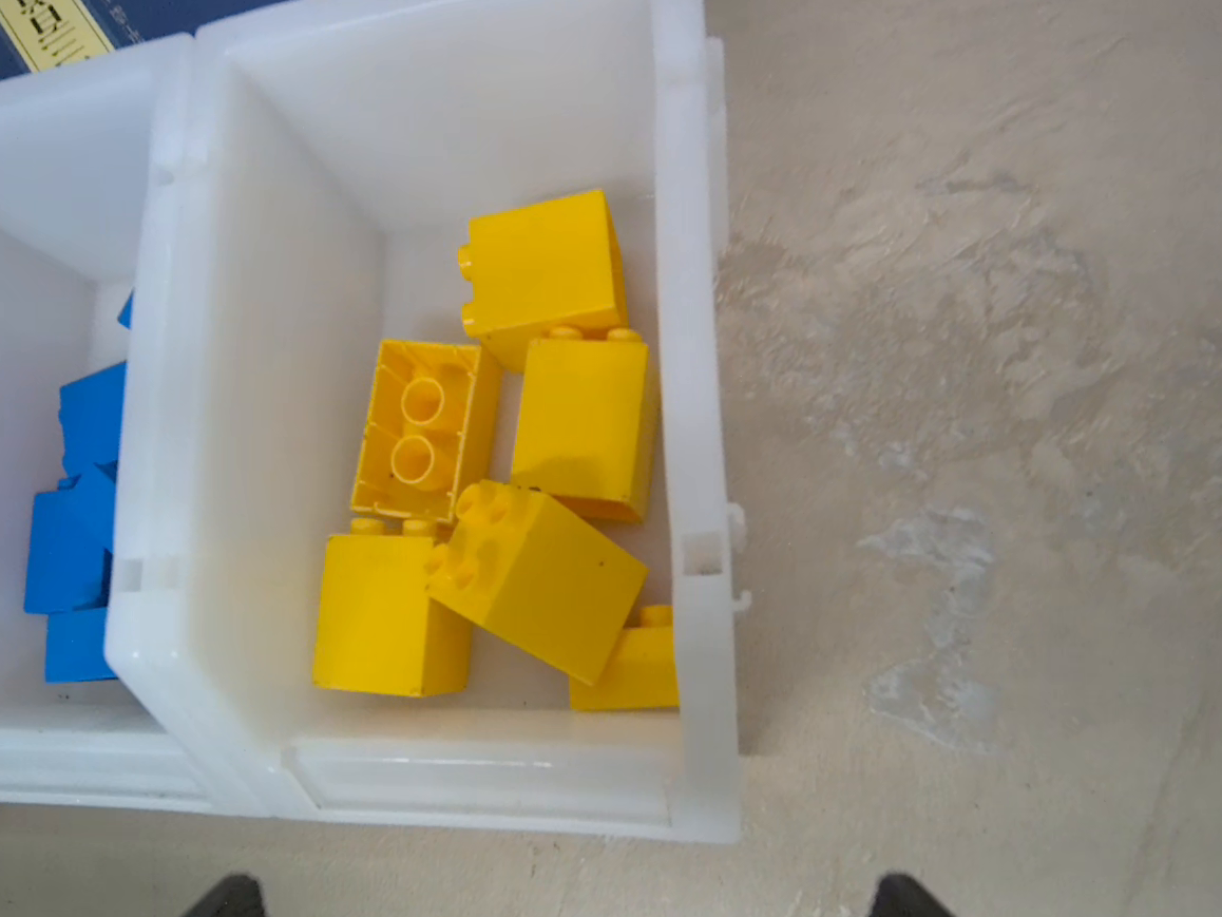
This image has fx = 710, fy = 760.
Operator: After a vertical flip of this frame, where would the blue lego at (75, 637) appear: right or left?
Robot: left
Operator: If this photo were mirrored top-to-bottom, would the yellow brick at (589, 382) appear on the right or left of the blue lego at (75, 637)?
Robot: right
